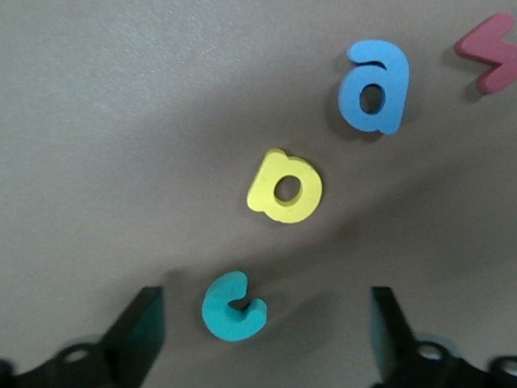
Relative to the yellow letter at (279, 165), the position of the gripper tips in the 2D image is lower.
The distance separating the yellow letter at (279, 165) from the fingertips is 54 millimetres.
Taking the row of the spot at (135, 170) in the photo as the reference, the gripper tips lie below it.
